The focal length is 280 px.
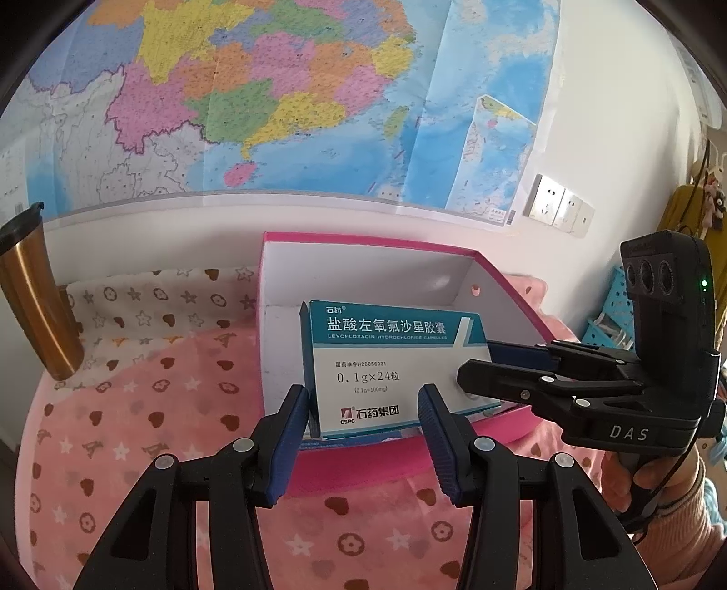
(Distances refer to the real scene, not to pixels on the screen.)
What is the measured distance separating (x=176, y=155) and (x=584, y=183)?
2.253ft

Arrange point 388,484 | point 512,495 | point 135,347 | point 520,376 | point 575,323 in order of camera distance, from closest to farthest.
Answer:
point 512,495
point 520,376
point 388,484
point 135,347
point 575,323

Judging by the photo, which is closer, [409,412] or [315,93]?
[409,412]

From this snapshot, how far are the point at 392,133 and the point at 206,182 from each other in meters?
0.22

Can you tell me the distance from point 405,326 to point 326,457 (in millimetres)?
80

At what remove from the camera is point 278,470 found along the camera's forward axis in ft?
0.23

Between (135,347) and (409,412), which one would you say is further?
(135,347)

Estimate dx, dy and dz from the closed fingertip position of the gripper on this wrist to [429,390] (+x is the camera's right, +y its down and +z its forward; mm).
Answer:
(26, -6, -25)

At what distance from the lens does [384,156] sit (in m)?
0.29

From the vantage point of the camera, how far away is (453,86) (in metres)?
0.24

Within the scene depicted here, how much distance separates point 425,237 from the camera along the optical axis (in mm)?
386

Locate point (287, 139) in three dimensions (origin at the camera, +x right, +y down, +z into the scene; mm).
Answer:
(-82, -192, 248)

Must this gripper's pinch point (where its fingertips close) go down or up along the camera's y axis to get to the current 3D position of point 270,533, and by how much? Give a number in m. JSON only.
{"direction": "down", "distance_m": 0.129}

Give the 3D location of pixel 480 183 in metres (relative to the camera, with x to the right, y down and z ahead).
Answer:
(0.169, -0.196, 0.348)

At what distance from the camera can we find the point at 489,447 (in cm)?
7.2

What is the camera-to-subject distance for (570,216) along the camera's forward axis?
0.43m

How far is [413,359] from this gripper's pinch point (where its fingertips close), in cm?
3.0

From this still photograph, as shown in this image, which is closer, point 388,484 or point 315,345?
point 315,345

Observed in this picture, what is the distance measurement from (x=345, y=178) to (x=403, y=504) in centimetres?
34.1

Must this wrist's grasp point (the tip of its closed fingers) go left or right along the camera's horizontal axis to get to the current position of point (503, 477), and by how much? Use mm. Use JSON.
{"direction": "right", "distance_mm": 37}

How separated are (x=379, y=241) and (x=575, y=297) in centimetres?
66.1

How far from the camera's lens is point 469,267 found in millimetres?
385

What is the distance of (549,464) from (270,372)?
259 millimetres

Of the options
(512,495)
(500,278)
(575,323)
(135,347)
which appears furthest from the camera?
(575,323)

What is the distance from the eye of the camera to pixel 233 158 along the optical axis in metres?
0.24

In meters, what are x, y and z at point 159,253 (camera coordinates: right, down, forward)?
(-0.252, -0.080, 0.271)

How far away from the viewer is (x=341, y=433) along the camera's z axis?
113 millimetres
